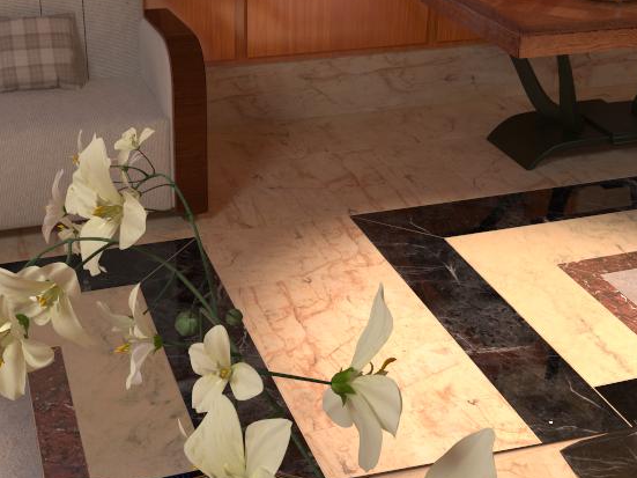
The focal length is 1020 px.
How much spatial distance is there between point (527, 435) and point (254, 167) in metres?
1.60

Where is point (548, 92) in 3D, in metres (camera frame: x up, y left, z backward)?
(0.64, -1.01, -4.46)

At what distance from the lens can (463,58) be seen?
4.23 meters

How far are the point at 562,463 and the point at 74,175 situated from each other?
0.89 meters

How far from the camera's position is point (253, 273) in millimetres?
2986

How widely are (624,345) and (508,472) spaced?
1.31 meters

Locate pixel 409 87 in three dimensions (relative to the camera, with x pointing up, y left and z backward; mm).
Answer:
(625, -378, -4203)

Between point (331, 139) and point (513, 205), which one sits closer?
point (513, 205)

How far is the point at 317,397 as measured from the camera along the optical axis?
248 cm

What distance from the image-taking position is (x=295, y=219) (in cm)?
330

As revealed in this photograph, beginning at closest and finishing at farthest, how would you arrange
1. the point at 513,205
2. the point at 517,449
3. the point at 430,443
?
the point at 517,449
the point at 430,443
the point at 513,205

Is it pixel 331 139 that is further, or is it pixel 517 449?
pixel 331 139

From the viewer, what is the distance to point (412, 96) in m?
4.23

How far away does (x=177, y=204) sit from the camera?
10.4 feet

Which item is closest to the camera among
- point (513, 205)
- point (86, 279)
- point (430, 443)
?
point (430, 443)

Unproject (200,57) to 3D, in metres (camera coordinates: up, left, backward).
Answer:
(0.54, 0.35, -3.02)

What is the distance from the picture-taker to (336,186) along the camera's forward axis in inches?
139

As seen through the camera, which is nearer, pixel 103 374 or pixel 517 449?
pixel 517 449

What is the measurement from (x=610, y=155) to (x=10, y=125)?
2.18m

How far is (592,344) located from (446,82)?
1.80 meters

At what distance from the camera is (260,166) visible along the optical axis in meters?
3.66

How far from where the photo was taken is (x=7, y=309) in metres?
0.87

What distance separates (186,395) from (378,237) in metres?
0.96
